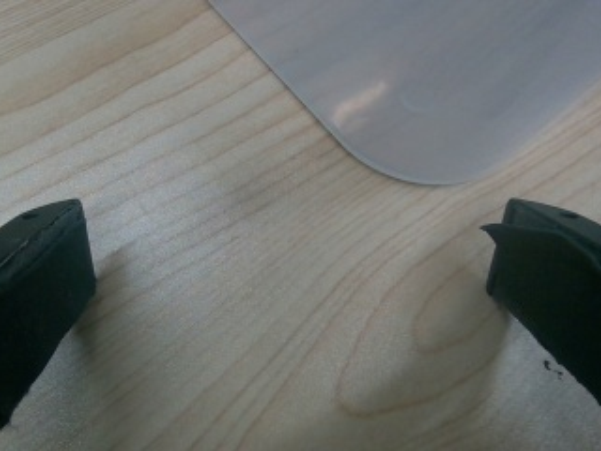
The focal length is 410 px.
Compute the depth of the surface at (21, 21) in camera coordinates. It's 120 mm away.
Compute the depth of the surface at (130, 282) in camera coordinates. It's 95 mm away.
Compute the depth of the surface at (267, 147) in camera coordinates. It's 112 mm away.
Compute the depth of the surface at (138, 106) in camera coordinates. It's 112 mm away.
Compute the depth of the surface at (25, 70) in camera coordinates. It's 113 mm away.
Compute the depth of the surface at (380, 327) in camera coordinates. It's 97 mm away.
